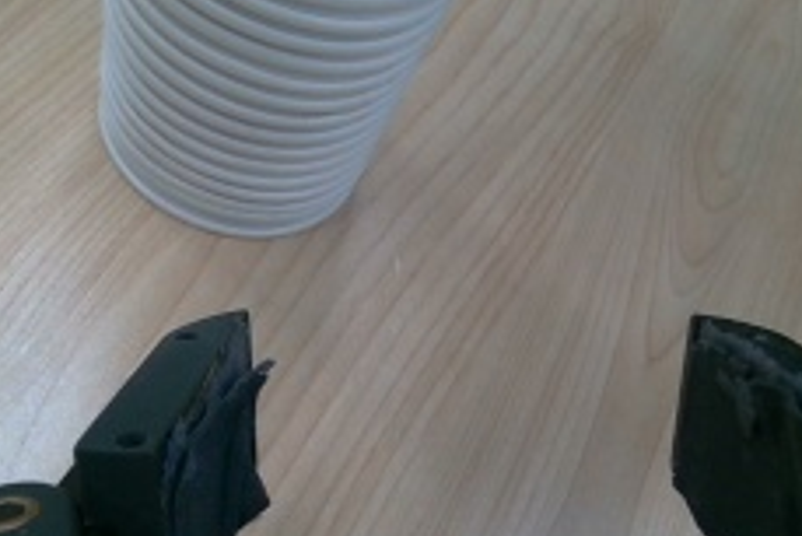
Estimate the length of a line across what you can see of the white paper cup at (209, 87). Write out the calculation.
Real size ≈ 7.0 cm
Opposite edges: (103, 87), (404, 87)
Size in the image = 404 − 103 = 301 px
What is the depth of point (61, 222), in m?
0.181
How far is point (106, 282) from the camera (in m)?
0.179
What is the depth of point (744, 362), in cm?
9.0
